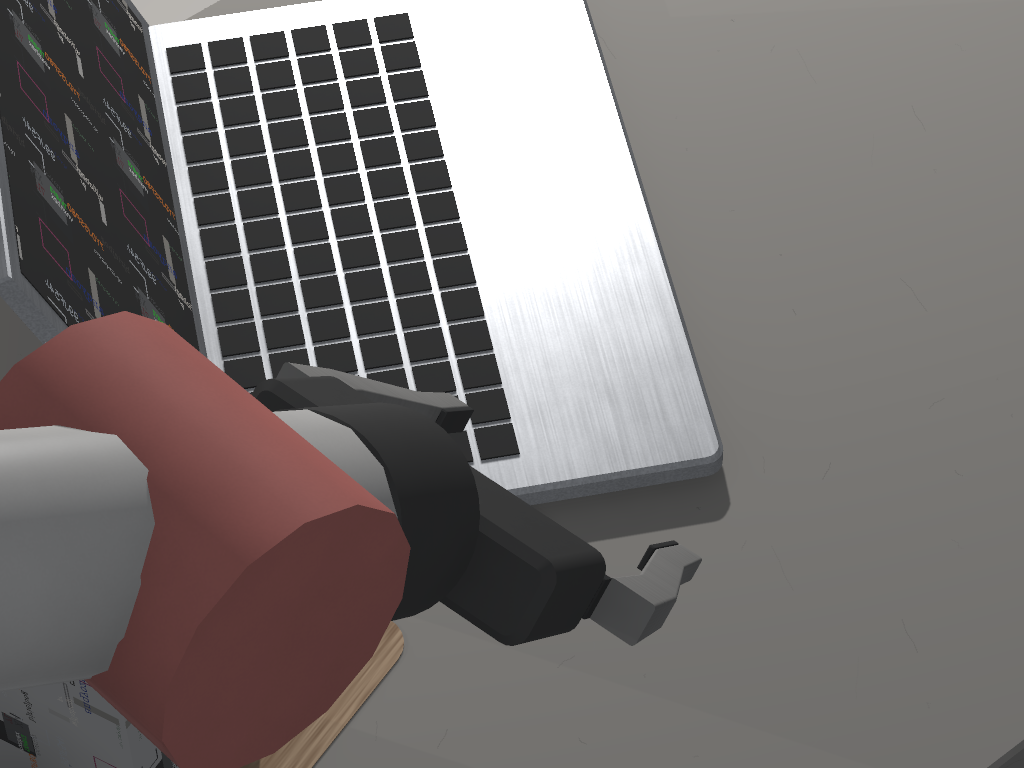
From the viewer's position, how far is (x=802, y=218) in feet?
4.667

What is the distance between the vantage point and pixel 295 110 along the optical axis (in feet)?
4.761

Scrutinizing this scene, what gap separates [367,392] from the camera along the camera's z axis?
1084 millimetres

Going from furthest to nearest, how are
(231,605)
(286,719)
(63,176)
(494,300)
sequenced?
(494,300), (63,176), (286,719), (231,605)

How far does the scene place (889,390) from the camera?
1359 millimetres

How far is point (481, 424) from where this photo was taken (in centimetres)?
133.5

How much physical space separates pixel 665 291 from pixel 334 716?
0.246m

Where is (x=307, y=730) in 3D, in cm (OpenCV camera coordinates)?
(-7.8, 13.3, 125.4)

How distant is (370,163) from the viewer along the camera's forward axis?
142.9 centimetres

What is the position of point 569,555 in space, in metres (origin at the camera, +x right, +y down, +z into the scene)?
(0.017, 0.052, 0.989)

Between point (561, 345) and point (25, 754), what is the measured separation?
29.7cm

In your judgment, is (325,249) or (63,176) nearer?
(63,176)

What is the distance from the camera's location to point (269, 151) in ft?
4.713

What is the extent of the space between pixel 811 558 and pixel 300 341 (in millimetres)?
233

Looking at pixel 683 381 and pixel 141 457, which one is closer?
pixel 141 457

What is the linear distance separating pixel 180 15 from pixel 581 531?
160.3cm

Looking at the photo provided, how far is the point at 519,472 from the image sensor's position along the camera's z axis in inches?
51.90
